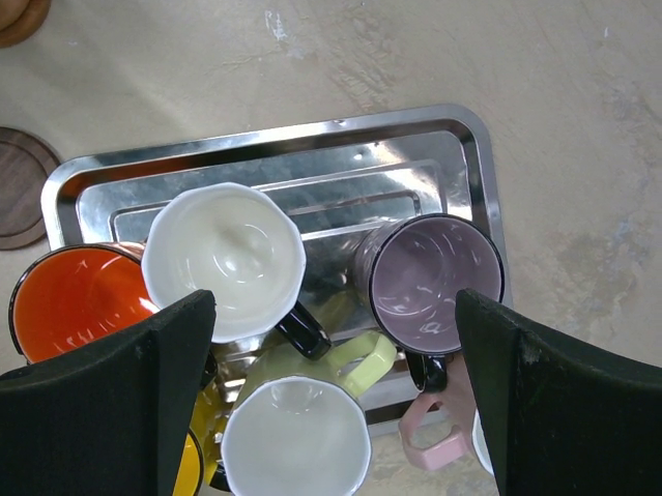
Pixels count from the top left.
How far does the camera sit from the surface at <114, 447> in cm? -> 8.3 cm
Let me check the distance from the surface at <193, 123> to the surface at <575, 256>. (Unit: cm) -> 34.4 cm
What's the distance between the black-handled mug at <223, 258> and the surface at <132, 202> in cm? -> 8.4 cm
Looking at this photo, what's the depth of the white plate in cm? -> can't see any white plate
Find the pink mug and give the pixel. -> <445, 451>
